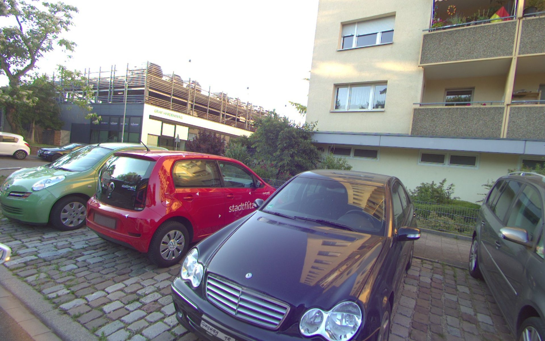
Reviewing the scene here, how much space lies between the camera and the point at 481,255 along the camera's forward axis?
12.8 ft

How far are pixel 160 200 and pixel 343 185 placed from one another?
2293 mm

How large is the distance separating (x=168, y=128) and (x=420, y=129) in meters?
25.9

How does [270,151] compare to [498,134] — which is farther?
[270,151]

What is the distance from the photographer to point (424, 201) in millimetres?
8879

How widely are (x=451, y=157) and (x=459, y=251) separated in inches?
246

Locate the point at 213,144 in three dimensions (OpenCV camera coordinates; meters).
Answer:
(-2.94, -1.59, 13.67)

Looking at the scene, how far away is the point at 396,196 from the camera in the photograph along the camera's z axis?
3.28 meters

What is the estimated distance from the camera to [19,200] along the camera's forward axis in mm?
4459

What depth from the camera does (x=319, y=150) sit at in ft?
43.3

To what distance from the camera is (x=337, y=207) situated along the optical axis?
4.09m

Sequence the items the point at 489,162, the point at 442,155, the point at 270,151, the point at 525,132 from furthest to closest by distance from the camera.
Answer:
the point at 270,151 > the point at 442,155 > the point at 489,162 > the point at 525,132

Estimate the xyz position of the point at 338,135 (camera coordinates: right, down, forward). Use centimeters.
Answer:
(285, -179, 1228)

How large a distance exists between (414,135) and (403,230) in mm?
9479

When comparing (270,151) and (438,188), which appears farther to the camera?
(270,151)

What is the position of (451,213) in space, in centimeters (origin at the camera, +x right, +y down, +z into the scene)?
(523, 101, 824)

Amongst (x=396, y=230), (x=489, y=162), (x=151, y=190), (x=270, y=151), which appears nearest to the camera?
(x=396, y=230)

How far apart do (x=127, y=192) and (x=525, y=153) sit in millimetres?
11187

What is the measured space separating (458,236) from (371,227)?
5330mm

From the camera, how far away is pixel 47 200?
4539 millimetres

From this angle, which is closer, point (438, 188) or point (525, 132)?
point (525, 132)

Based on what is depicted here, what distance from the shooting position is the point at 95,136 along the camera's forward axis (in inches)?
1423

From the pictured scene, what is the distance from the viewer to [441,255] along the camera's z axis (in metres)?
5.25
